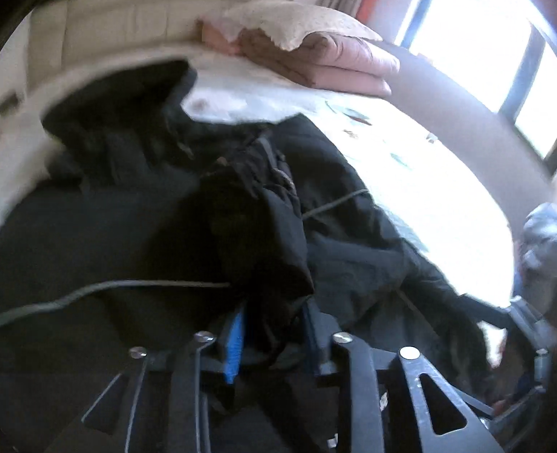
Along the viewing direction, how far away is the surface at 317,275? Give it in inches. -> I'd estimate 6.3 in.
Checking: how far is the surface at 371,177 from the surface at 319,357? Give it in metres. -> Looks like 0.333 m.
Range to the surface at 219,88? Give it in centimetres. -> About 46.2 cm.
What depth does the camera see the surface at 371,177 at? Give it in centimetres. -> 34.2 cm, roughly.
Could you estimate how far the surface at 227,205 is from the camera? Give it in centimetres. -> The depth is 11.6 cm.
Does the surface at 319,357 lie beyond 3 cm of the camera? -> Yes
